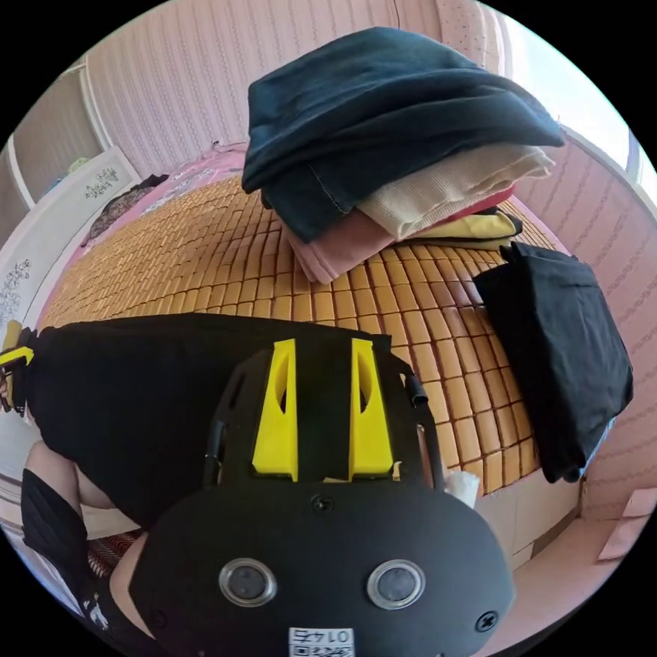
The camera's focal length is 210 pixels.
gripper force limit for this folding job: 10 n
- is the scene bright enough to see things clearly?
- yes, it's well lit with bright daylight coming in from the upper right.
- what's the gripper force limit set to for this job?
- the gripper force limit is 10 n.
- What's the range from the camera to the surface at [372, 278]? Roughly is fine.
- 30 centimetres.
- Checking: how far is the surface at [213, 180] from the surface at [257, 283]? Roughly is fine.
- 79 centimetres.
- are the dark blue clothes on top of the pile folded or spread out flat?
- they're folded.
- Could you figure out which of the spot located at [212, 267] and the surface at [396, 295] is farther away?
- The spot located at [212, 267].
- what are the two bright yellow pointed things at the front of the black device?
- gripper fingers
